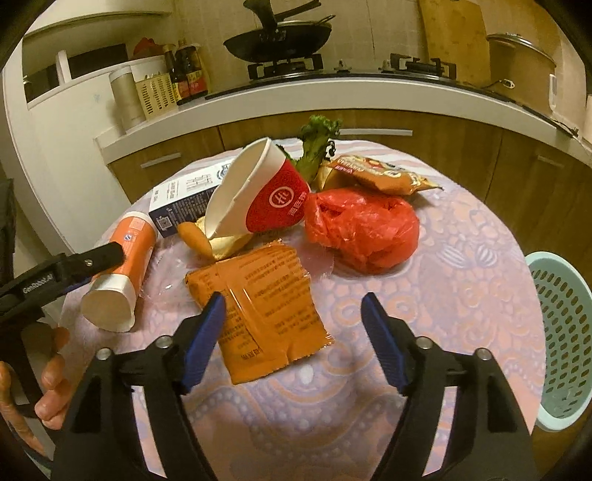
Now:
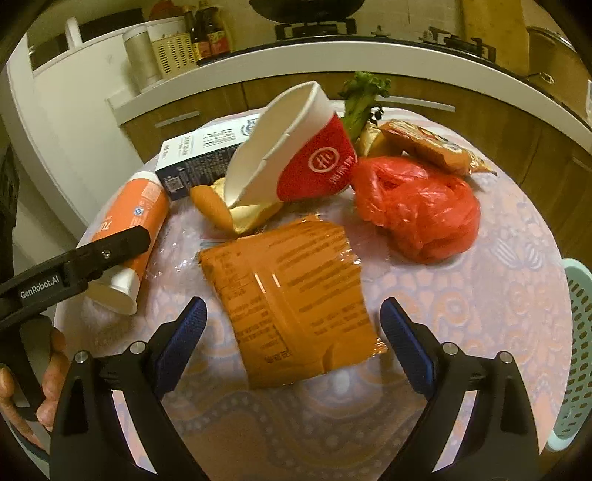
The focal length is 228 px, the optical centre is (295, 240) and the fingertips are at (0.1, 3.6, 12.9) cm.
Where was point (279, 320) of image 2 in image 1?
[250, 324]
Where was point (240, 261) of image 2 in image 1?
[218, 280]
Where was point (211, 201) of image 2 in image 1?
[194, 235]
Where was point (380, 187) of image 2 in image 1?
[323, 215]
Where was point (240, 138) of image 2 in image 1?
[216, 181]
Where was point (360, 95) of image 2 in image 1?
[315, 137]
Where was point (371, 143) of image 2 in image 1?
[326, 177]
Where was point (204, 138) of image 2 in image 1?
[187, 183]
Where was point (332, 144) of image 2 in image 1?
[287, 184]
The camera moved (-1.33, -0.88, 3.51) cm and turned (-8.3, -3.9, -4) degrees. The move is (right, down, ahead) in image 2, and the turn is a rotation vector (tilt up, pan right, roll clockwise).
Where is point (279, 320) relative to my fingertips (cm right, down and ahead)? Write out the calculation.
Match in image 1: (250, 324)
Lens distortion: small
Without the rotation = (250, 324) rotated by (8.3, 3.9, 4) degrees = (263, 285)
Shift in y = 285 - 320 = -35 px
Pixels from centre = 285 - 240 = 45 px
Depth = (focal length * move down - pixels from centre * move ahead) / shift = (228 * (-0.88) - 45 * 3.51) / (-35) = (-200.64 - 157.95) / (-35) = -358.59 / (-35) = 10.2 cm
Right of the camera ≈ -0.7 cm
Down from the camera ≈ 3.8 cm
Offset = (right, down, depth) - fingertips = (-0.7, 3.8, 10.2) - (0.1, 3.6, 12.9) = (-0.8, 0.2, -2.7) cm
Between the fingers? maybe
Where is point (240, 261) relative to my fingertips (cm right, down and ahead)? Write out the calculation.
Match in image 1: (218, 280)
Lens distortion: too large to triangulate
Depth ≈ 11.1 cm
Right of the camera = (x - centre x) * depth / focal length = (240 - 295) * 11.1 / 228 = -2.7 cm
Down from the camera = (y - centre y) * depth / focal length = (261 - 240) * 11.1 / 228 = 1.0 cm
Offset = (right, down, depth) - fingertips = (-2.7, 1.0, 11.1) - (0.1, 3.6, 12.9) = (-2.8, -2.6, -1.8) cm
Between the fingers? no
